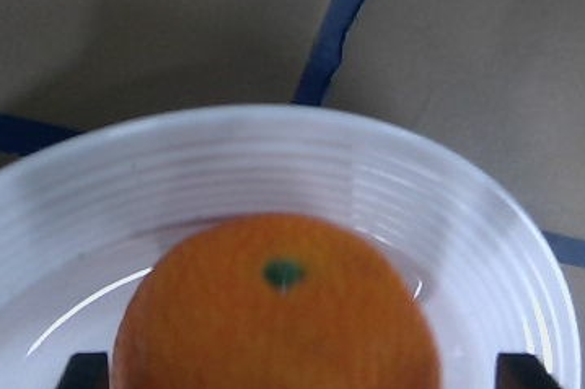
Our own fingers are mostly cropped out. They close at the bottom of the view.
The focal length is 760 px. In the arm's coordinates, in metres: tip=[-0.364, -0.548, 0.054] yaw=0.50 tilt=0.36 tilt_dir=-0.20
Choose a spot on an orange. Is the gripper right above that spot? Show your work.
Orange: pixel (276, 370)
Spot straight below the gripper: (297, 384)
Offset right in the image ~ -0.007 m
Offset up in the image ~ 0.011 m
Image right, in the arm's axes = (cos(yaw), sin(yaw)) = (cos(0.50), sin(0.50)) = (0.878, 0.479)
Image up, in the arm's axes = (-sin(yaw), cos(yaw)) = (-0.479, 0.878)
Move = offset right * image right + offset up * image up = -0.007 * (0.878, 0.479) + 0.011 * (-0.479, 0.878) = (-0.011, 0.006) m
Goal = tip + move = (-0.364, -0.548) + (-0.011, 0.006) = (-0.375, -0.542) m
Length of the move = sqrt((-0.011)**2 + 0.006**2) = 0.013 m
Lined up (within 0.02 m)? 0.013 < 0.02, so yes
